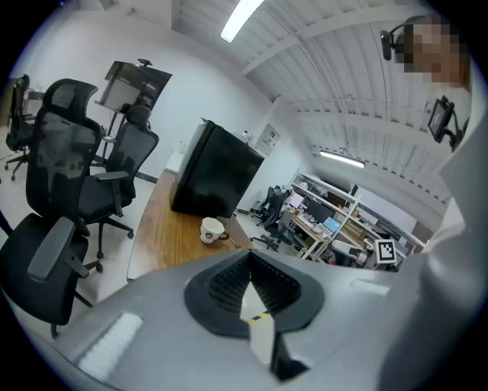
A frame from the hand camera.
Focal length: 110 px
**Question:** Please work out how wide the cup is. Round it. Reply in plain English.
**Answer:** The cup is approximately 11 cm in width.

